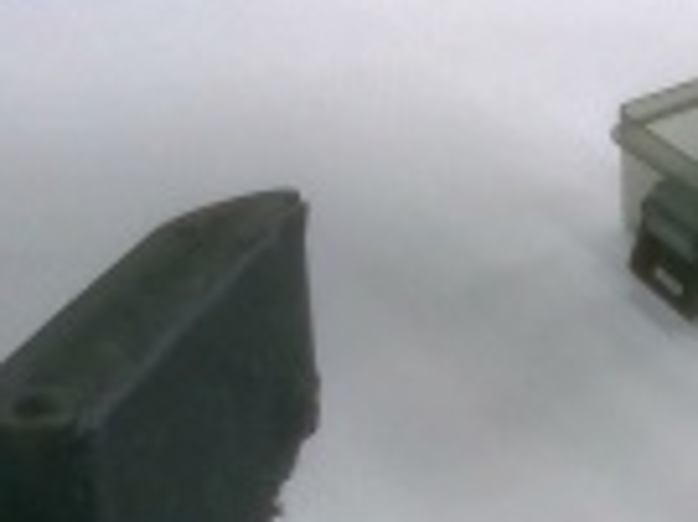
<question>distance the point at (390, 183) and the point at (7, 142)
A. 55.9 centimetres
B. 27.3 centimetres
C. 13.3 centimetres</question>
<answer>C</answer>
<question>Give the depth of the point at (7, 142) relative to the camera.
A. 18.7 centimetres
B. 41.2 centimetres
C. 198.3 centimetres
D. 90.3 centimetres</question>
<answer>B</answer>
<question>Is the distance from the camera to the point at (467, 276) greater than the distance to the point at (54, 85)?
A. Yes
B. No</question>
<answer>B</answer>
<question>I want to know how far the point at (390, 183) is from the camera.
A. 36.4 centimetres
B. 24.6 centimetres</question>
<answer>A</answer>
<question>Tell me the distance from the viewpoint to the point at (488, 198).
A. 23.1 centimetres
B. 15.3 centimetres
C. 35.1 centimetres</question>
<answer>C</answer>
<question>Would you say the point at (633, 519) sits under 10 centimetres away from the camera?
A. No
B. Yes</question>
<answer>A</answer>
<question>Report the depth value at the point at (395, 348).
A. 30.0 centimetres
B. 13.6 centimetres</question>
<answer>A</answer>
